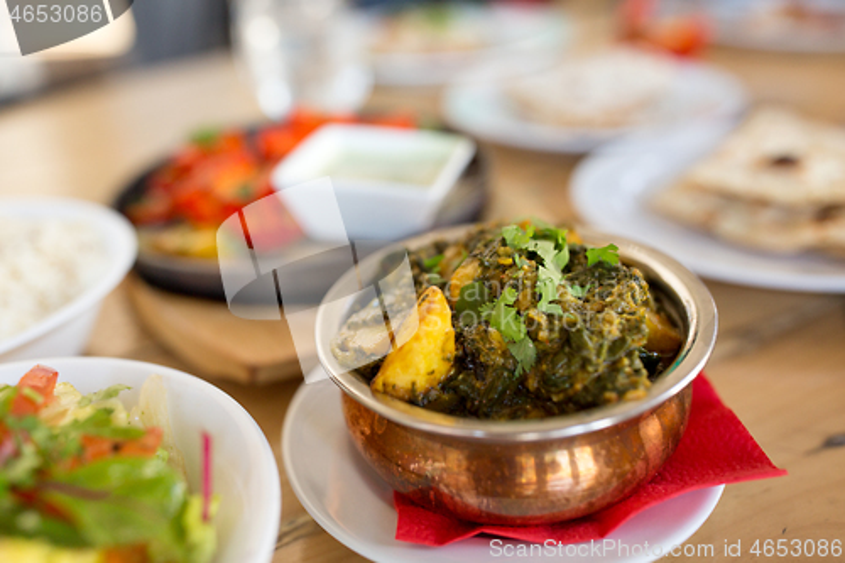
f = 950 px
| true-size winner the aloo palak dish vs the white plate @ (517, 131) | the white plate |
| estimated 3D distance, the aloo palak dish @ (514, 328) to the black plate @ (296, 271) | 15.5 centimeters |
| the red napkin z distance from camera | 33.9 centimeters |
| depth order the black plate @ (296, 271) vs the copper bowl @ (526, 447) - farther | the black plate |
